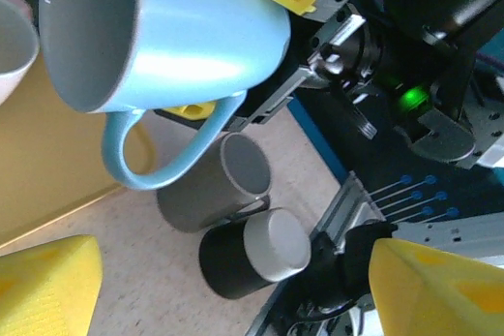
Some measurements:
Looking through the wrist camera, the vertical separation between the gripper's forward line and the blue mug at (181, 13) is 4.5 centimetres up.
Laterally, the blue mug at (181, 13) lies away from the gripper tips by 2.0 centimetres to the left.
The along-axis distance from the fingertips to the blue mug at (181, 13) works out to 7.1 centimetres.
